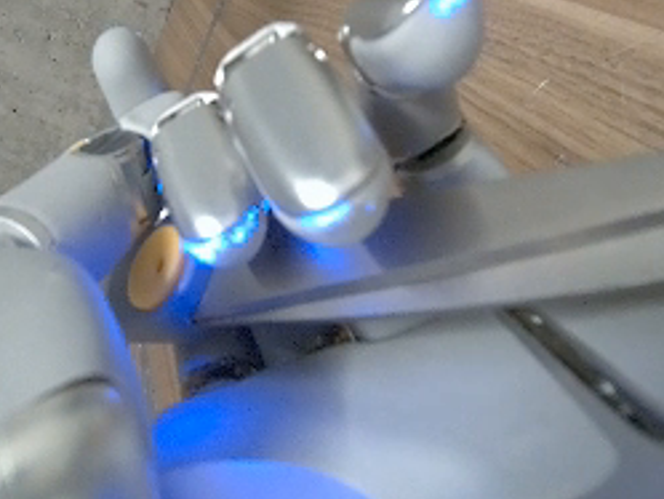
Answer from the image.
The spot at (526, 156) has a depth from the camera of 22.8 cm.
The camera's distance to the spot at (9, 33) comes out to 70.2 cm.
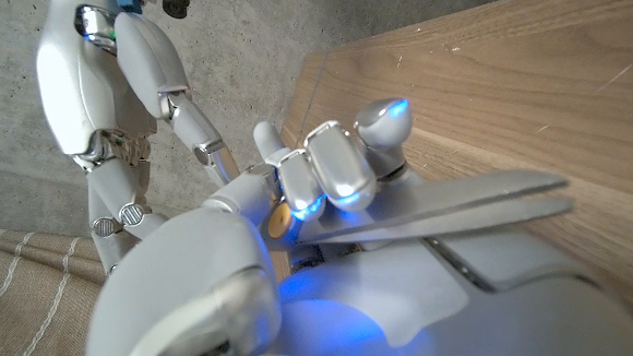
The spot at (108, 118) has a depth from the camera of 16.2 cm.
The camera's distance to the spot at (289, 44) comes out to 76.7 cm.
